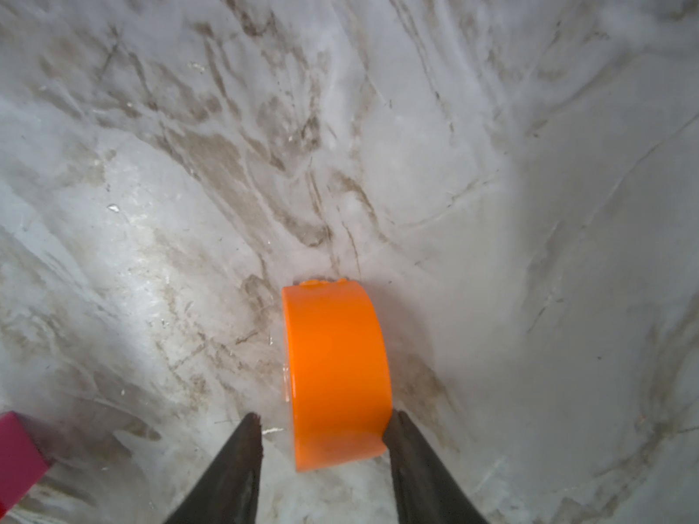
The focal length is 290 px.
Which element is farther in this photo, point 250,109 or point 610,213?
point 610,213

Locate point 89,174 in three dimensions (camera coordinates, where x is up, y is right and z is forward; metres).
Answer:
(0.031, -0.099, 0.104)

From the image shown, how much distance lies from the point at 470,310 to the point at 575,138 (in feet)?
0.24

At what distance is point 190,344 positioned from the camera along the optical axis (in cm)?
12.3

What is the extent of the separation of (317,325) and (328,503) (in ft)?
0.35

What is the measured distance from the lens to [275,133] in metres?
0.11

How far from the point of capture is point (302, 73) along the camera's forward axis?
105mm

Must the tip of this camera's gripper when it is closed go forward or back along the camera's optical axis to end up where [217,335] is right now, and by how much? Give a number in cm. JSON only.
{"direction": "forward", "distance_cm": 2.8}

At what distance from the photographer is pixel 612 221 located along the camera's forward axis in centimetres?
13.1

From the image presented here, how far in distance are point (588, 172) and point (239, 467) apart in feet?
0.51

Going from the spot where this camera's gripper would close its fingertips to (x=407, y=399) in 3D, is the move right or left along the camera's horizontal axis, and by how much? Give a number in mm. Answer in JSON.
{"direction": "right", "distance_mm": 33}

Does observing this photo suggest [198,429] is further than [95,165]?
Yes

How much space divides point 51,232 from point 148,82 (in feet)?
0.22

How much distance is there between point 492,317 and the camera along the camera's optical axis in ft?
0.44

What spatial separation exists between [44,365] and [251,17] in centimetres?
15.7

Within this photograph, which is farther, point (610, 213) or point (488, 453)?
point (488, 453)

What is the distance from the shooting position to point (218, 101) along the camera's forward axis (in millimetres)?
104

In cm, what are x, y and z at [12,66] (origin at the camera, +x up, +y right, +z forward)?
(6.4, -11.8, 9.4)

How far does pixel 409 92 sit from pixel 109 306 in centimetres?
14.4

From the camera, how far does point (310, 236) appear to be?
0.389 feet

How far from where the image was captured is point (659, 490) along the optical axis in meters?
0.17

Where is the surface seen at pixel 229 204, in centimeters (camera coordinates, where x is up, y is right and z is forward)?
(2.1, -4.7, 11.2)

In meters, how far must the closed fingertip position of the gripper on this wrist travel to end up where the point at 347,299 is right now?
0.04

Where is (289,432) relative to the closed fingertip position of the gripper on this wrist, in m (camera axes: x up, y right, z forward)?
(-0.025, -0.022, 0.042)

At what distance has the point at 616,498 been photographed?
0.17 metres
